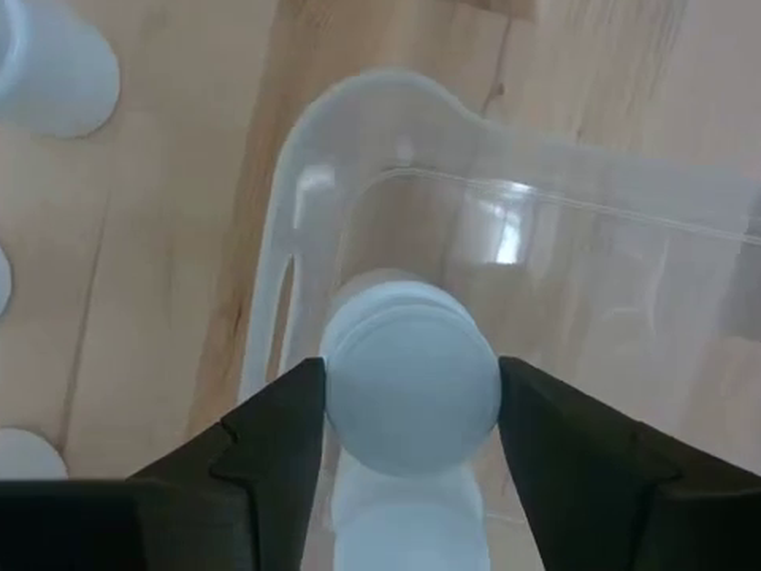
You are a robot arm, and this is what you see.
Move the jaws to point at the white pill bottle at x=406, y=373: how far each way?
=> Adjust 0.1 centimeters left and 0.4 centimeters up.
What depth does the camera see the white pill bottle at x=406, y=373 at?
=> 10.3 centimeters from the camera.
